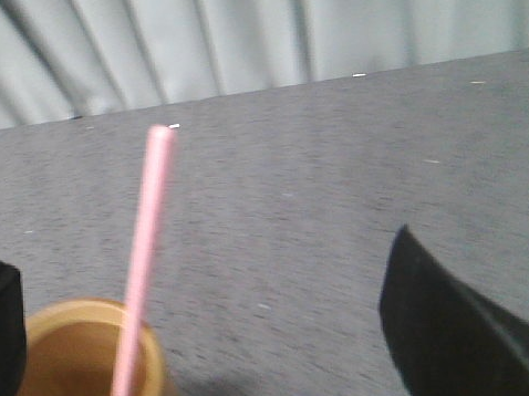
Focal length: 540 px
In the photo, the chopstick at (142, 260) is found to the left of the gripper.
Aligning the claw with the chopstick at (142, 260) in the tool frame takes 2.4 centimetres to the left and 6.1 centimetres down.
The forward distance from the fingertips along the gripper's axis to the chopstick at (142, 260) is 11.1 centimetres.
